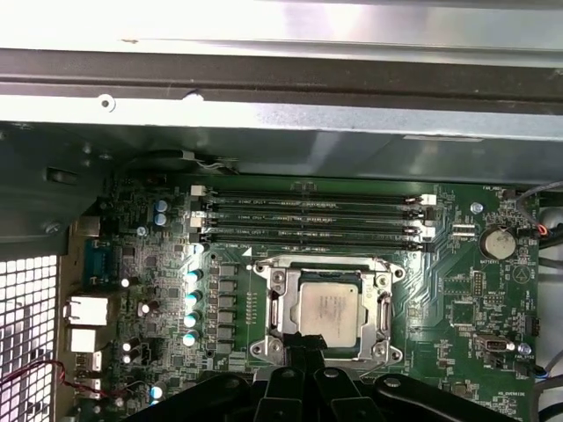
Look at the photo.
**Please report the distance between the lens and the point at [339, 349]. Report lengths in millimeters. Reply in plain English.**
The distance from the camera to the point at [339, 349] is 231 millimeters.

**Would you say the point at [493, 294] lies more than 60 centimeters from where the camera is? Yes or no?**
No.

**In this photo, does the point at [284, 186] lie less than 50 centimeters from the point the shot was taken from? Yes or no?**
Yes.

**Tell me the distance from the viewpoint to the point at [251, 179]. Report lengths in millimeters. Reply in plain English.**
The point at [251, 179] is at a depth of 238 millimeters.

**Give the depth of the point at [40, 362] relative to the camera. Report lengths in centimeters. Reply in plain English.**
Relative to the camera, the point at [40, 362] sits at a depth of 18.8 centimeters.

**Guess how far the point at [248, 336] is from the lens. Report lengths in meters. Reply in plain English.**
Relative to the camera, the point at [248, 336] sits at a depth of 0.236 meters.

